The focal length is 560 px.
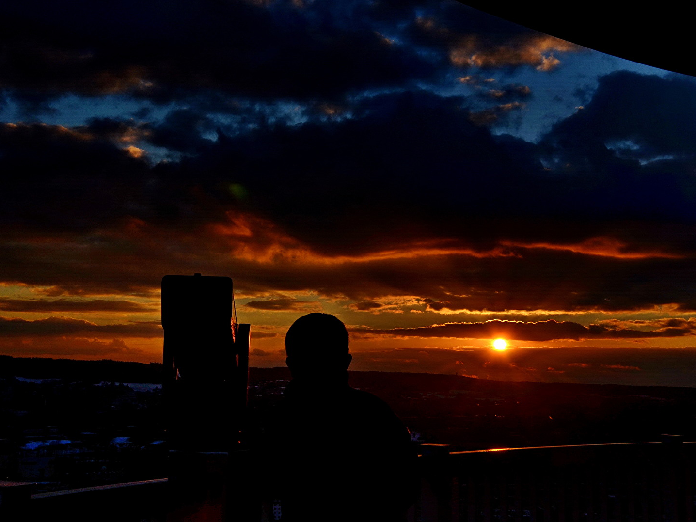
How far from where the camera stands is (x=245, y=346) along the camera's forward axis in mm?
2952

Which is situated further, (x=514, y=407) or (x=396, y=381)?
(x=396, y=381)

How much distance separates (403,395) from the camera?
11262 mm

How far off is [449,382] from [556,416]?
3.30 meters

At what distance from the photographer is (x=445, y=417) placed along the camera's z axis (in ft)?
31.8

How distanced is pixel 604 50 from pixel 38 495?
3.72 m

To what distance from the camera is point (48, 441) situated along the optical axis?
8437 mm

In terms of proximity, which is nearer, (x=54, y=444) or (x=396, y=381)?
(x=54, y=444)

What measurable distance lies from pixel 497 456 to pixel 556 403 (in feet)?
23.2

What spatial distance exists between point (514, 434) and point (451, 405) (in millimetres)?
2084

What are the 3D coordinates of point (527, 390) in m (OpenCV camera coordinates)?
(3.73, 2.71, 11.68)

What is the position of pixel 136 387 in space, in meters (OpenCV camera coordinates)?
(-4.67, 2.79, 12.51)

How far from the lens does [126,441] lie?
8211 millimetres

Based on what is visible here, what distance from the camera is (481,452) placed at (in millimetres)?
3664

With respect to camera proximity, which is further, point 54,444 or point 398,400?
point 398,400

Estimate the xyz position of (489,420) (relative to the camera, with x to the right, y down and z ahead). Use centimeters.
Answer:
(236, 266, 937)

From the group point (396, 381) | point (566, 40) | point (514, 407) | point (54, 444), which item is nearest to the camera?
point (566, 40)

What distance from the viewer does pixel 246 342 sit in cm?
299

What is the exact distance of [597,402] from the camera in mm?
10228

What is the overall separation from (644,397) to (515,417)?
3.25 metres

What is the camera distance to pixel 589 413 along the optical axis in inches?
374

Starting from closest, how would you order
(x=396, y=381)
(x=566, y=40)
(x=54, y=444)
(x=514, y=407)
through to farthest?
1. (x=566, y=40)
2. (x=54, y=444)
3. (x=514, y=407)
4. (x=396, y=381)

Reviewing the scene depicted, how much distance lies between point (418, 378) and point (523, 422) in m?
3.31
